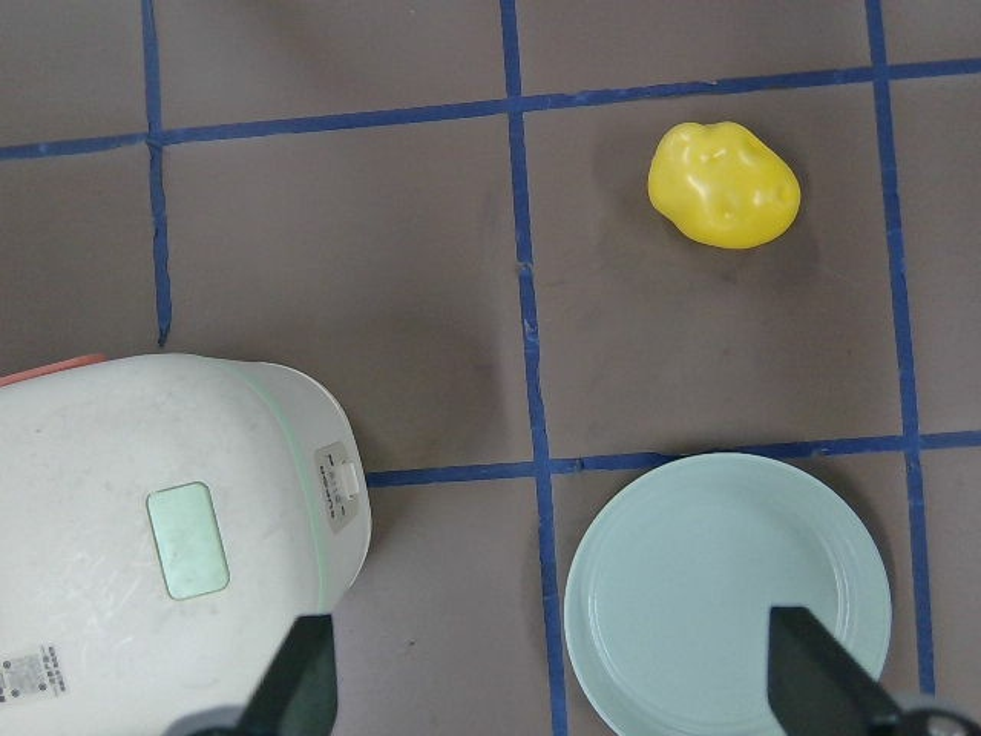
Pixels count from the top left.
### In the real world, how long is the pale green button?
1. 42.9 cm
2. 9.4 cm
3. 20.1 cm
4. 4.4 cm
4

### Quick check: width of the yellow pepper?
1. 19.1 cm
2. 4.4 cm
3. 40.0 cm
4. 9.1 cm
4

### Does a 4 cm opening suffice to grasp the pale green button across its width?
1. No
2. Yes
2

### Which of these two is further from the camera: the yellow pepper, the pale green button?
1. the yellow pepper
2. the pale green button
1

